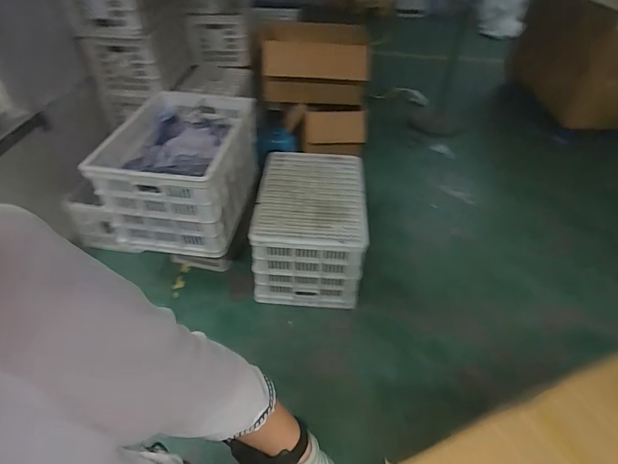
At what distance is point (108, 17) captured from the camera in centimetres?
190.6

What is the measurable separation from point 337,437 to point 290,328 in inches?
21.51

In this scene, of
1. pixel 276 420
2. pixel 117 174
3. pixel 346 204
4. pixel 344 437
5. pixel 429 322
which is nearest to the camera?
pixel 276 420

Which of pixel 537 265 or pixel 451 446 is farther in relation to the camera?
pixel 537 265

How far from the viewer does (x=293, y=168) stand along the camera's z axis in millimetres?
1830

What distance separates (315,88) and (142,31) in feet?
3.457

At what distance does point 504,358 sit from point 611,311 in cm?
96.9

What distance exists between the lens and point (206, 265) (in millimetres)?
1799

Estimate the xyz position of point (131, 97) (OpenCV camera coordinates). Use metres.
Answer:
(-0.963, -0.728, 2.022)

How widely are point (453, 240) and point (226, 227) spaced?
134.4cm

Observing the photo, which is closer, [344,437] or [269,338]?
[344,437]

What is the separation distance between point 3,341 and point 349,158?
184.1 cm

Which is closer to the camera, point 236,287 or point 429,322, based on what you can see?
point 236,287

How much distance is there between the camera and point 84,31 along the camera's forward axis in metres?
2.020

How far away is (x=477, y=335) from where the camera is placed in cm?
186.9

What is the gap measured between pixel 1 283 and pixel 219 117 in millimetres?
1847

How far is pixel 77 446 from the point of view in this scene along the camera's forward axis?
16.7cm

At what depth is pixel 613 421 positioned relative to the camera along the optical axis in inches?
24.41

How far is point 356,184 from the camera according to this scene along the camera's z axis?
1.730 metres

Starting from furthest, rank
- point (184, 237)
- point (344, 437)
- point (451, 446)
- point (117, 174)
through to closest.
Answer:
point (184, 237), point (117, 174), point (344, 437), point (451, 446)

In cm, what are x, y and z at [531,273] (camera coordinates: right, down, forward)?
(123.8, 23.1, 206.6)

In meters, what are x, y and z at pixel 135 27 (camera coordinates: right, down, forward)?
(-0.866, -1.018, 1.854)

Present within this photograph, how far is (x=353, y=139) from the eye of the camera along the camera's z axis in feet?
8.428
